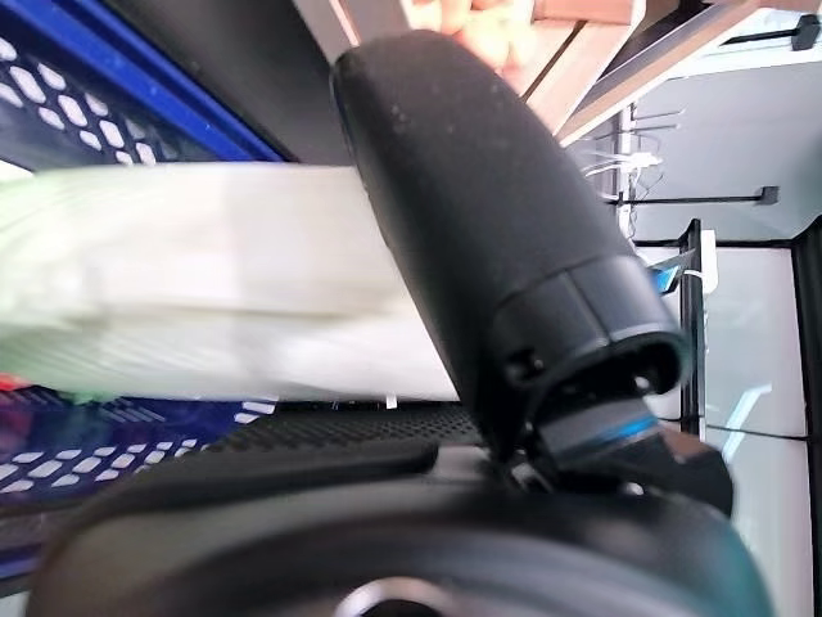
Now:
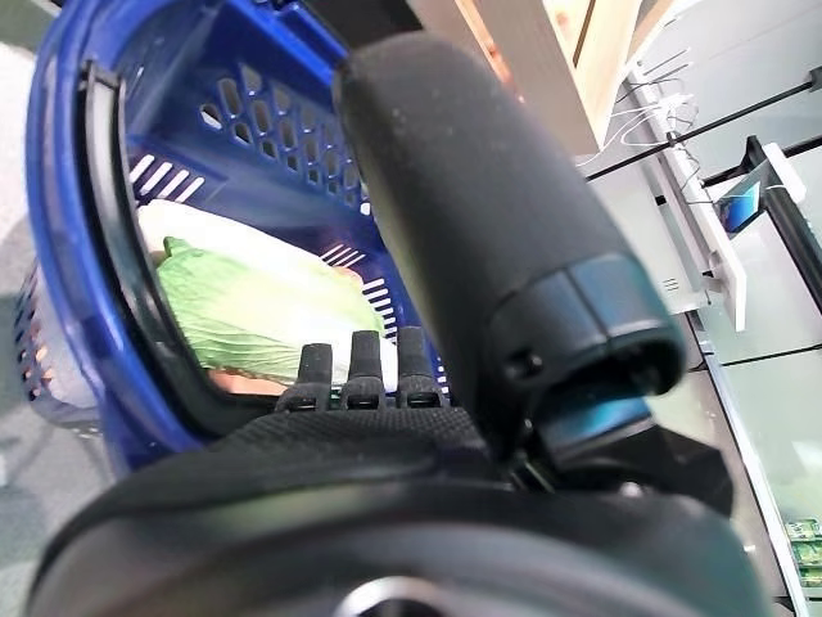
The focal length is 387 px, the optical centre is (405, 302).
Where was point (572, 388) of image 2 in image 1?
on the gripper
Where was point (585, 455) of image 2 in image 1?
on the gripper
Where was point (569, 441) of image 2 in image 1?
on the gripper
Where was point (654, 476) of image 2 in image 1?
on the gripper
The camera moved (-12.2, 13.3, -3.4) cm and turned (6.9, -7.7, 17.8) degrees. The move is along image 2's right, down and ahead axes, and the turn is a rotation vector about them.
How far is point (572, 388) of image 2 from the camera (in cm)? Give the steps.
In image 1: it moves with the camera, so can't triangulate
Depth ≈ 6.0 cm
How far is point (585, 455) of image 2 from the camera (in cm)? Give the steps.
In image 1: it moves with the camera, so can't triangulate
Depth ≈ 5.8 cm
